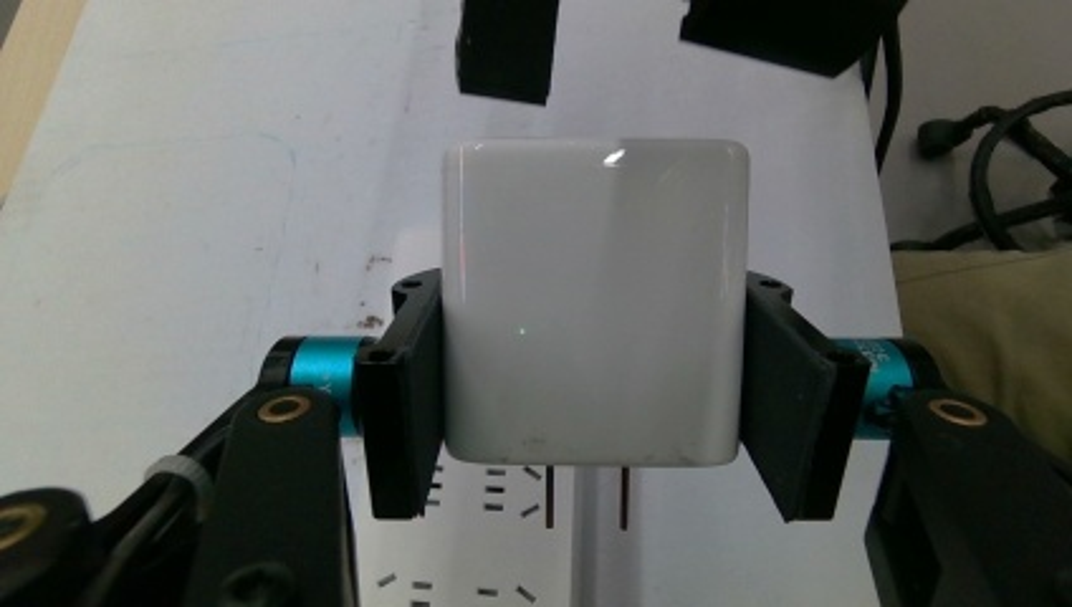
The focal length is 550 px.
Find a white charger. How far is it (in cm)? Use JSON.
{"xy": [597, 226], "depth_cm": 8.6}
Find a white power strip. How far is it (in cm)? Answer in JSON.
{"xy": [479, 555], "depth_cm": 20.2}
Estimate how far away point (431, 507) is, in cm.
21.1
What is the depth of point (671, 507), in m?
0.223
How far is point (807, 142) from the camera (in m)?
0.263
